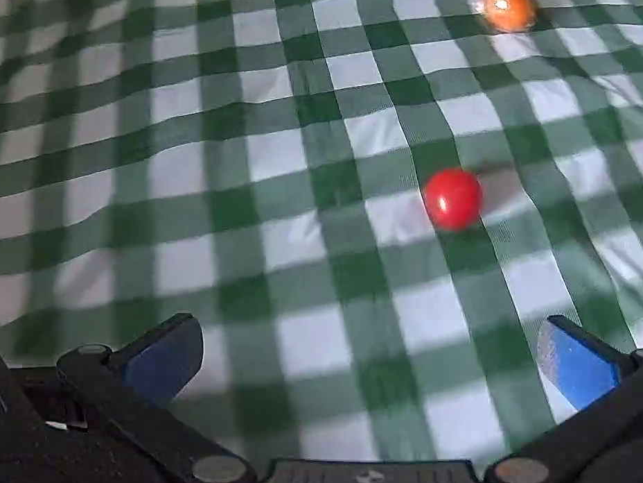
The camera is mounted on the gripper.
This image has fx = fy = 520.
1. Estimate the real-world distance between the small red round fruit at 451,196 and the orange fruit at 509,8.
6.6 in
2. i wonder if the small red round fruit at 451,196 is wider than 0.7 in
yes
